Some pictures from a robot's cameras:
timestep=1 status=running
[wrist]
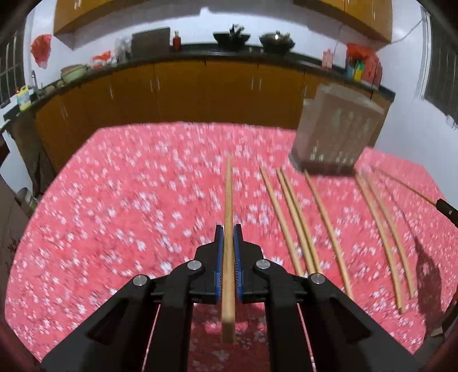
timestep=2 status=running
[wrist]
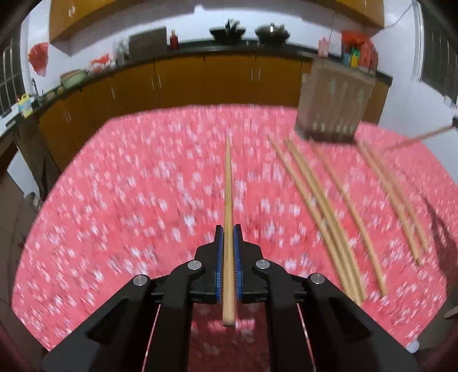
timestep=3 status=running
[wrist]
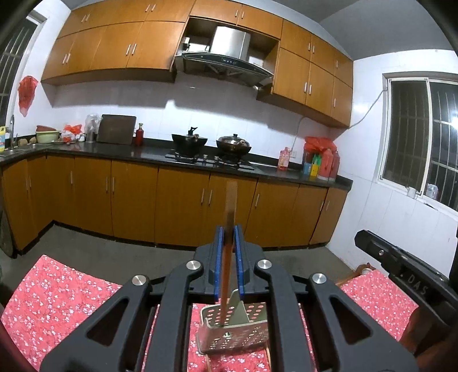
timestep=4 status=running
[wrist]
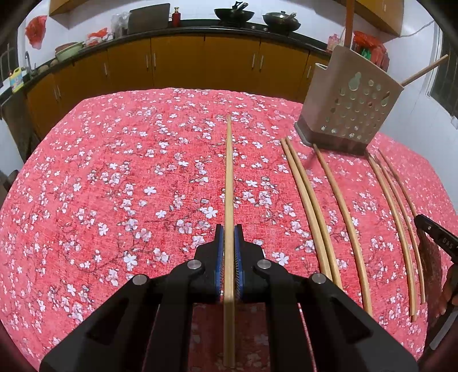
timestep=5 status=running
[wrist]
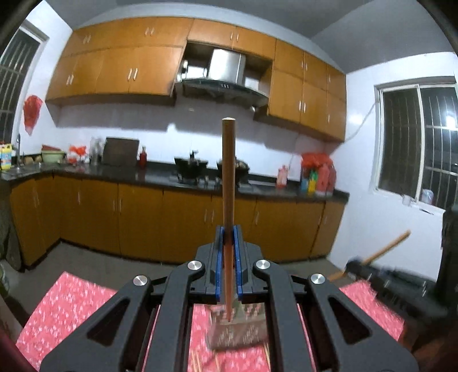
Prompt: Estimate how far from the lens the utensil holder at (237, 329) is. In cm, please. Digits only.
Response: 24.9

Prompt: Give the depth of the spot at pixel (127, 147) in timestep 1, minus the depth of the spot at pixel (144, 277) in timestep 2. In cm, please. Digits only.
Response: 23.8

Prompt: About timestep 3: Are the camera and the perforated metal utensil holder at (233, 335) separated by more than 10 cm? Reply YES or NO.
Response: YES

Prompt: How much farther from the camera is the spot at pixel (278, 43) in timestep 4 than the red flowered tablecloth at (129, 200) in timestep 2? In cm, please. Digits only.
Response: 70.8

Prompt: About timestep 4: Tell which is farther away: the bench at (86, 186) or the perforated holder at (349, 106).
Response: perforated holder

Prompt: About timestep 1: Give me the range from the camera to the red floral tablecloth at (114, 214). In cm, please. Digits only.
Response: 19.2

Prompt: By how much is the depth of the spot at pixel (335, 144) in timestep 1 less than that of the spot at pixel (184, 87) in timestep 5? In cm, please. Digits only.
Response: 118.5

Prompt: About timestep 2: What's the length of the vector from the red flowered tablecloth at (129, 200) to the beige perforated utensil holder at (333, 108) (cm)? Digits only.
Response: 34.3

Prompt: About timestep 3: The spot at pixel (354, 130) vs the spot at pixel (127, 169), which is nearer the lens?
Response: spot at pixel (127, 169)

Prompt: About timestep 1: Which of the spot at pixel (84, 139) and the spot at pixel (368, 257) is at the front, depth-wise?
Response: spot at pixel (368, 257)

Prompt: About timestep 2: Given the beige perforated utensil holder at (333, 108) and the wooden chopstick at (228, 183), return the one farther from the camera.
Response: beige perforated utensil holder

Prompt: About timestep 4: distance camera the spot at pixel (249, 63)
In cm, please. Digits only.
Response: 103.6

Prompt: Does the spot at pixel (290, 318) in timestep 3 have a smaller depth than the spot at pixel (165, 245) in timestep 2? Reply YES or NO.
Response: YES

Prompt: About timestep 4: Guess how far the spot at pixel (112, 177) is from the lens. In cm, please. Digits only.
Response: 15.1

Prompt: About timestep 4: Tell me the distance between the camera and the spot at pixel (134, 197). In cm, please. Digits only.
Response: 14.1

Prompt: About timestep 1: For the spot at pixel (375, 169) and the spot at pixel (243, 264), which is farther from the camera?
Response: spot at pixel (375, 169)

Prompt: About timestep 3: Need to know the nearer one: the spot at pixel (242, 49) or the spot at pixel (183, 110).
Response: spot at pixel (242, 49)

